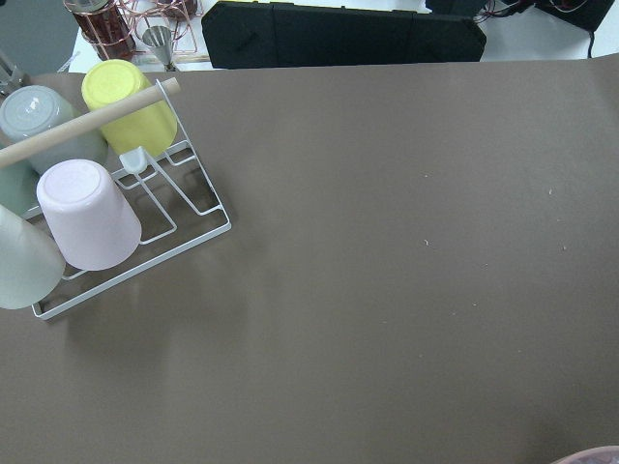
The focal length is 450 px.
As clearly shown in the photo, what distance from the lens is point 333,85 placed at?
1.972 ft

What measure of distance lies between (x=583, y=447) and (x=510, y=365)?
9.6 cm

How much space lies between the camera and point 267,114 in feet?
1.92

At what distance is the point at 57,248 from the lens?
41.9 cm

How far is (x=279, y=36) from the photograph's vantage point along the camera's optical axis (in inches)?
24.92

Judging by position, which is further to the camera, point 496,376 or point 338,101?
point 338,101

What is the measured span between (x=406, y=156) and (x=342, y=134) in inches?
3.33

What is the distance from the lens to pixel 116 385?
0.46 meters

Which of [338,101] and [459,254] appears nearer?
[459,254]

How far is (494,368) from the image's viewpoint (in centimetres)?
45.9

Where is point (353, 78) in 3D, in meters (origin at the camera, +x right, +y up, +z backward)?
(0.058, 0.210, -0.605)

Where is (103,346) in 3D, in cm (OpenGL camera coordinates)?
(-21.7, -11.8, -47.4)

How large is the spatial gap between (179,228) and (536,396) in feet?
1.38

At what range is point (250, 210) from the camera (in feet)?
1.75

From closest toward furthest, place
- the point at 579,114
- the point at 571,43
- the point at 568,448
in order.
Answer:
1. the point at 568,448
2. the point at 579,114
3. the point at 571,43

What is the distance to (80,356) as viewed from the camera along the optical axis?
0.47 metres

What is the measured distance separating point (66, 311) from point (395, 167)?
1.347 ft

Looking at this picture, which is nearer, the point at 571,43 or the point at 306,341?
the point at 306,341

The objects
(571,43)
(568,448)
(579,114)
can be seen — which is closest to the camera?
(568,448)

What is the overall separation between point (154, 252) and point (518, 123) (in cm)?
47.6

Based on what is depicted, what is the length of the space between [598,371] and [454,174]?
0.853 ft

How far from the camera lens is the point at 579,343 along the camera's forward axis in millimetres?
467

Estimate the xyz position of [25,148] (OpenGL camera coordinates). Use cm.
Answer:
(-23.3, 7.1, -36.7)
